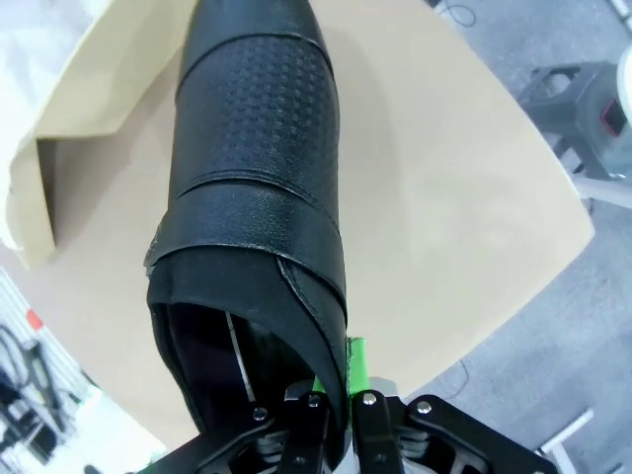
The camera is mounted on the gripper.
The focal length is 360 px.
Q: the depth at the spot at (181,129) (m)? No need to be exact.
A: Roughly 0.13 meters from the viewpoint.
Q: Tell me which of the spot at (390,335) and the spot at (90,80) is more distant from the lens.
A: The spot at (390,335), by depth.
Q: Please compare the spot at (378,28) and the spot at (377,337) and say which is nearer to the camera.
A: The spot at (378,28) is nearer the lens.
